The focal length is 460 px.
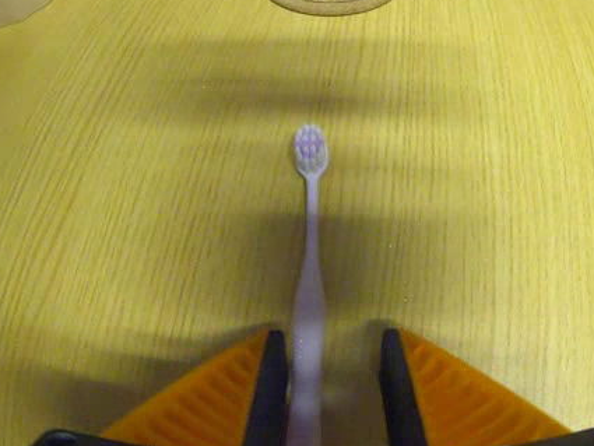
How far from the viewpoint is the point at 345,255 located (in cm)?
16.7

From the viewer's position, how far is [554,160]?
0.572 feet

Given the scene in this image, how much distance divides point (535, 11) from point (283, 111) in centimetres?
16.8

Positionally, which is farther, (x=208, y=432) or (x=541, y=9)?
(x=541, y=9)

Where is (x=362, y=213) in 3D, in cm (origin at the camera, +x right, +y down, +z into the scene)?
(2.5, -0.4, 17.2)

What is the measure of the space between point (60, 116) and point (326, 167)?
5.43 inches

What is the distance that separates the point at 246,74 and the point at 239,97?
0.015 metres

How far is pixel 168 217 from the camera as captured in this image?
6.97 inches

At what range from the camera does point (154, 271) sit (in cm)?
16.9

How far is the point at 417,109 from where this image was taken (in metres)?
0.188

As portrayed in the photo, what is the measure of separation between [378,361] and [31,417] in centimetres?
14.3

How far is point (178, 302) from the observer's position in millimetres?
164

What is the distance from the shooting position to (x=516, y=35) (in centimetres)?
20.2

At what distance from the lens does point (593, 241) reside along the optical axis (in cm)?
16.0

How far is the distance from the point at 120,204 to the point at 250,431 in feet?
0.401

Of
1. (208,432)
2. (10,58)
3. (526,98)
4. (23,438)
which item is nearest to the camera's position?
(208,432)

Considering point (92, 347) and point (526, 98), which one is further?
point (526, 98)

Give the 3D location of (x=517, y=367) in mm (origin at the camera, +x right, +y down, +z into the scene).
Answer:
(79, 64, 145)

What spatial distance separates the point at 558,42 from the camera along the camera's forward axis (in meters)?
0.199

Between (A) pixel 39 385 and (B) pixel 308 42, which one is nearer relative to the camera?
(A) pixel 39 385

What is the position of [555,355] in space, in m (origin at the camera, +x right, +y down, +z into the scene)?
(0.096, 0.062, 0.145)

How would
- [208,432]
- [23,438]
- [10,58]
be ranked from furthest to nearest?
[10,58], [23,438], [208,432]

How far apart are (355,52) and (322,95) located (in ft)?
0.115
